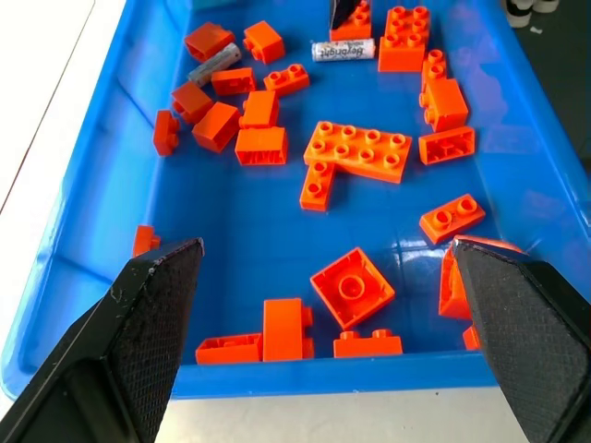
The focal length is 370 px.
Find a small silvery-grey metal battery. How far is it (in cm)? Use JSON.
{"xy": [347, 50], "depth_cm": 25.6}
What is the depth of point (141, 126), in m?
0.227
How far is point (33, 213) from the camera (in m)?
0.228
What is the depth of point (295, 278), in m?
0.189
